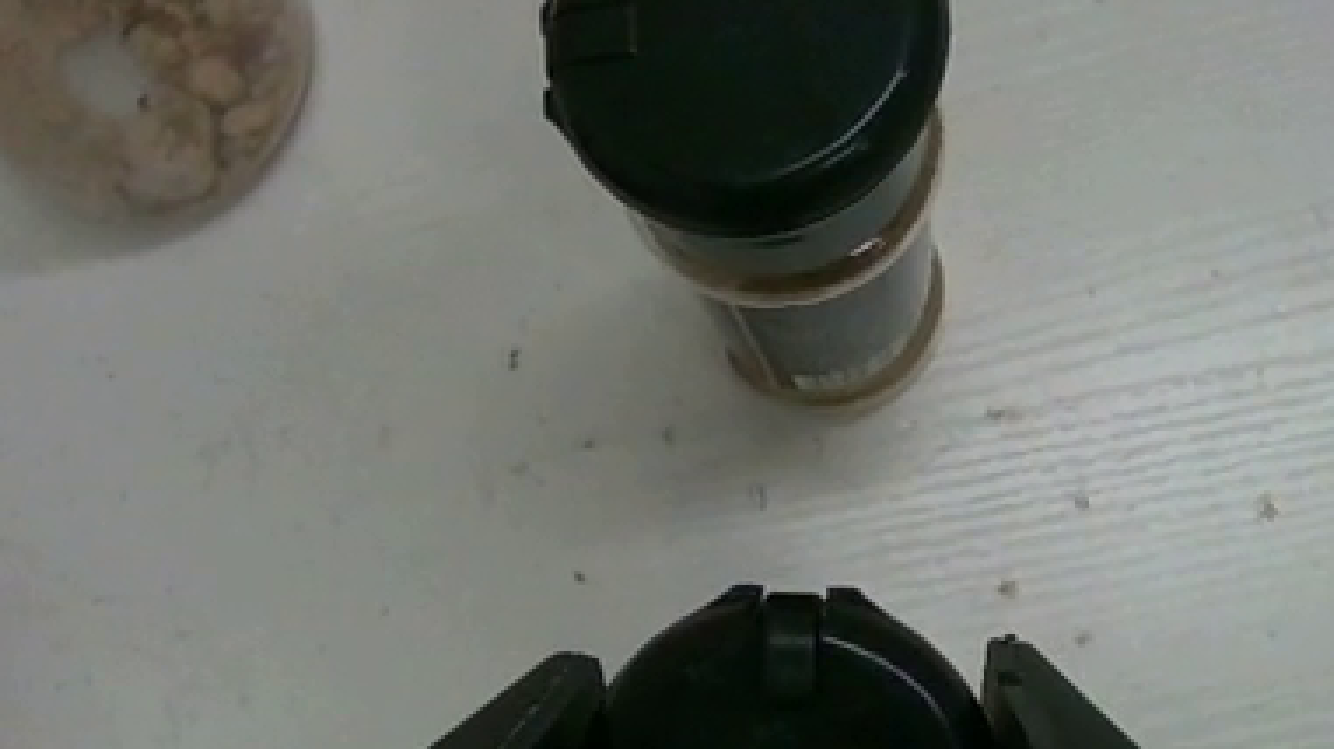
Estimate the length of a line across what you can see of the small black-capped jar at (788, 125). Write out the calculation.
True size ~ 3.9 cm
Endpoints: (555, 119), (940, 129)
Size in the image = sqrt((940 - 555)**2 + (129 - 119)**2) = 385 px
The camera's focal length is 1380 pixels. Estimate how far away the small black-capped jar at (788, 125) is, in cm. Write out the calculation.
Depth = focal length * true size / size in the image = 1380 * 3.9 / 385 = 14.0 cm
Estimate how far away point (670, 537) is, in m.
0.237
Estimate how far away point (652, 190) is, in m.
0.137
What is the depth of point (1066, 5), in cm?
24.5
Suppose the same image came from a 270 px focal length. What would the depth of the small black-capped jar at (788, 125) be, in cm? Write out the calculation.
Depth = focal length * true size / size in the image = 270 * 3.9 / 385 = 2.7 cm
